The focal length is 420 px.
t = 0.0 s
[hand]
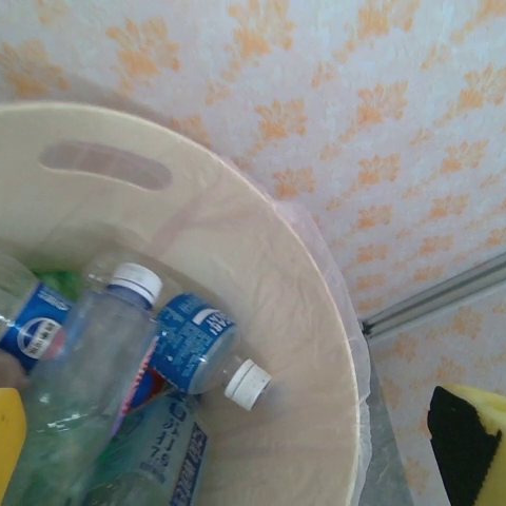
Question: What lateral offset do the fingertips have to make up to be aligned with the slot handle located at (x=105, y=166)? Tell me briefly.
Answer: Best guess: 3.2 inches to the left.

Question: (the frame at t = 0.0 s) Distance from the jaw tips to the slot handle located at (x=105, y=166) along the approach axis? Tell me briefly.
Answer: The slot handle located at (x=105, y=166) is 8.2 inches ahead.

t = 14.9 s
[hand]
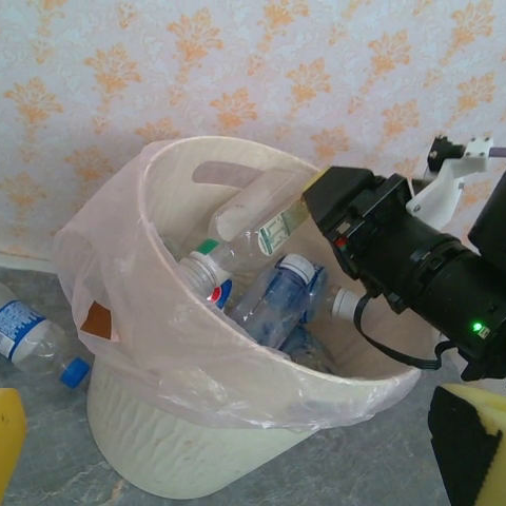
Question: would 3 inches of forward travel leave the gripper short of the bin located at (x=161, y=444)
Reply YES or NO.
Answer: YES.

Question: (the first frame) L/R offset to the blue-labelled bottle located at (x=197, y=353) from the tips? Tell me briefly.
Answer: It's 0.7 inches to the left.

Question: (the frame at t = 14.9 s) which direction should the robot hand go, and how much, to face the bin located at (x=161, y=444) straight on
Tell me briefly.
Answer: Slide 2.0 inches to the left and 8.7 inches down.

